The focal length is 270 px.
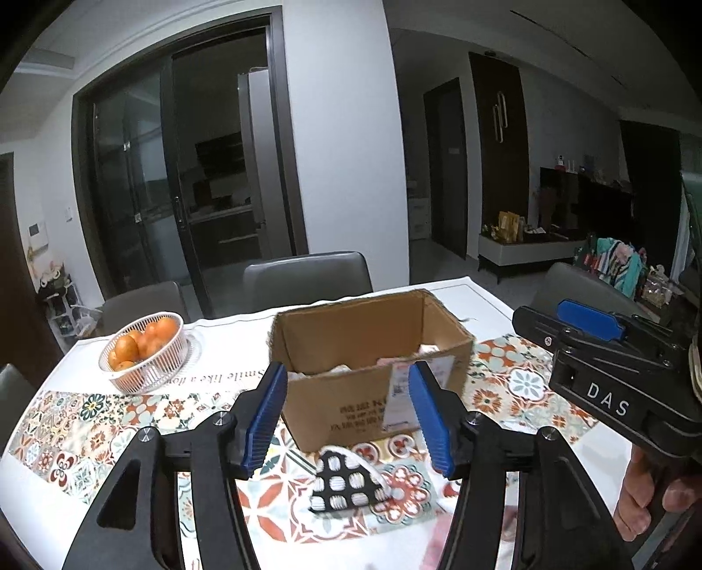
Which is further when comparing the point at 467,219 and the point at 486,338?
the point at 467,219

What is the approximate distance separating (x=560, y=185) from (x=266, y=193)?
293.0 cm

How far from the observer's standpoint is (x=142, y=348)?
491 mm

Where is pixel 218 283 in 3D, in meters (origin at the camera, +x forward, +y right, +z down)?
(2.804, -1.457, -0.163)

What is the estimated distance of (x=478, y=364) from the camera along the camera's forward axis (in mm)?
445

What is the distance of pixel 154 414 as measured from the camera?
1.255ft

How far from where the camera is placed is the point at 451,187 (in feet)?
9.318

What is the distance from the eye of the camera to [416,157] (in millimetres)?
3248

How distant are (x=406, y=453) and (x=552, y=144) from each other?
3.414 m

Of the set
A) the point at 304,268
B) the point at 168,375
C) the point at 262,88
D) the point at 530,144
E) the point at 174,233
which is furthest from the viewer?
the point at 530,144

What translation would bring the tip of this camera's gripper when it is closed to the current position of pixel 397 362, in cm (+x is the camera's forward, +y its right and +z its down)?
(13.7, 5.1, 3.1)

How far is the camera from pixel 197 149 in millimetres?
2689

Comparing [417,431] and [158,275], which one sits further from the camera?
[158,275]

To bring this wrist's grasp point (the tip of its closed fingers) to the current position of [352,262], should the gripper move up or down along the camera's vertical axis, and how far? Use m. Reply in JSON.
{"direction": "up", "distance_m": 0.134}

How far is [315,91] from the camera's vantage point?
1092 millimetres

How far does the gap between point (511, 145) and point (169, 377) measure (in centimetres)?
305.0

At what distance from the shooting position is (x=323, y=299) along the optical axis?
0.743 metres

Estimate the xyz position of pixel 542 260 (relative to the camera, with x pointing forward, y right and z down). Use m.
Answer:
(2.167, 1.937, -0.376)

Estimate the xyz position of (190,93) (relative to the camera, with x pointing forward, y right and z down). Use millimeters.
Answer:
(2127, -1902, -2485)

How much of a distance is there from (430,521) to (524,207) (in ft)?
9.966

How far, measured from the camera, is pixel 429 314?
1.295 feet

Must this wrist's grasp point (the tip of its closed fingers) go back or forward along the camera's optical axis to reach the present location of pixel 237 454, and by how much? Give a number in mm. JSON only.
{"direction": "back", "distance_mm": 62}

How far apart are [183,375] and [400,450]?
45.9cm

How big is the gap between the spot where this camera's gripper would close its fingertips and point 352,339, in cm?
28.7

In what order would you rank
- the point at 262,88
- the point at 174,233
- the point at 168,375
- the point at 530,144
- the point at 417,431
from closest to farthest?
the point at 417,431 < the point at 168,375 < the point at 262,88 < the point at 174,233 < the point at 530,144

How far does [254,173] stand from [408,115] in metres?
2.661

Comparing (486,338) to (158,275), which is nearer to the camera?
(486,338)
